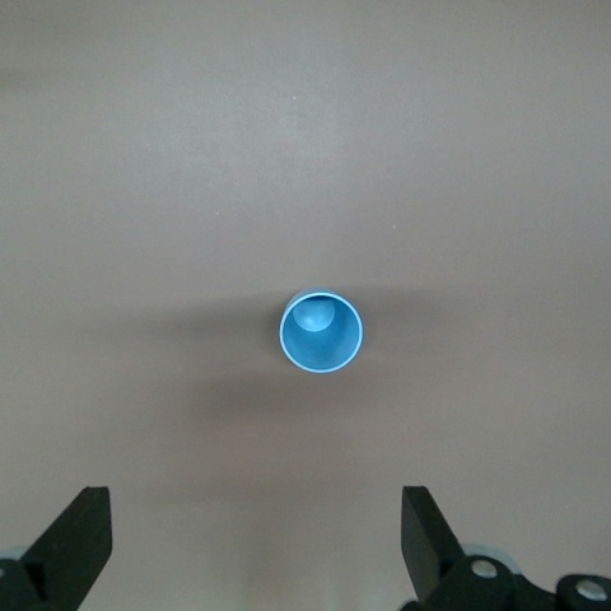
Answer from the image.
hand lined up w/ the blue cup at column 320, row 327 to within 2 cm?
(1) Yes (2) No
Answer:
(2)
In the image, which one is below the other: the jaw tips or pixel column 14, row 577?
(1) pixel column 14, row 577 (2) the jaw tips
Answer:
(1)
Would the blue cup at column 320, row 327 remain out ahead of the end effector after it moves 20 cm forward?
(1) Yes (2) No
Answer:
(1)
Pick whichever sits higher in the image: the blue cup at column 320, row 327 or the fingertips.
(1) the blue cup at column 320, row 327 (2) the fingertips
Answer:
(1)
